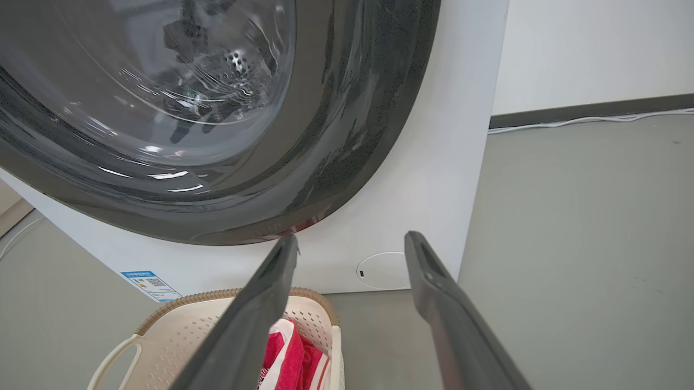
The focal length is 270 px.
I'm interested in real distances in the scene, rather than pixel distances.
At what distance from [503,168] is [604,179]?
0.22 metres

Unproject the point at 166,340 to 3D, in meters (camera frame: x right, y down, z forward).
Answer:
(-0.284, 0.227, 0.405)

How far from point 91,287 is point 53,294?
0.12 meters

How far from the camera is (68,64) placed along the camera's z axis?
0.819 feet

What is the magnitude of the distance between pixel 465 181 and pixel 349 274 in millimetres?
252

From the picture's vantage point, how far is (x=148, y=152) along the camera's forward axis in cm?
29.3

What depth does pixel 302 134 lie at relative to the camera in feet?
0.77

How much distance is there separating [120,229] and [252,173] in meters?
0.26

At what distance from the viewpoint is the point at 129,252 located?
1.368 ft

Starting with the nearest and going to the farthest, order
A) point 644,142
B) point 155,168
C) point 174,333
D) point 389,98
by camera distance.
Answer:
point 389,98
point 155,168
point 174,333
point 644,142

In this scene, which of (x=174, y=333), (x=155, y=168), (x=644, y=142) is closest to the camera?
(x=155, y=168)

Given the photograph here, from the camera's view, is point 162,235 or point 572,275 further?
point 572,275

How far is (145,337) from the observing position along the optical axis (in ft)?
1.25

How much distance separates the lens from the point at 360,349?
43.3 centimetres

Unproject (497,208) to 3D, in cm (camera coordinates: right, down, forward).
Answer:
(33.7, 3.0, 59.3)

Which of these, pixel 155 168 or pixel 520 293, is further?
pixel 520 293

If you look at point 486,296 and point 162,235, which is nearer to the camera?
point 162,235

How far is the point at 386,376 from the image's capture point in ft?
1.31

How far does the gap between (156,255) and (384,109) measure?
433mm

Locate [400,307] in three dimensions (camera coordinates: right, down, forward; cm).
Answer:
(9.5, 20.0, 47.1)

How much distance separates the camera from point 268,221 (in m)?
0.31

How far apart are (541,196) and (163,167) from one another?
71.7cm

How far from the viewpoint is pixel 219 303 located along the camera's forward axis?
1.285ft
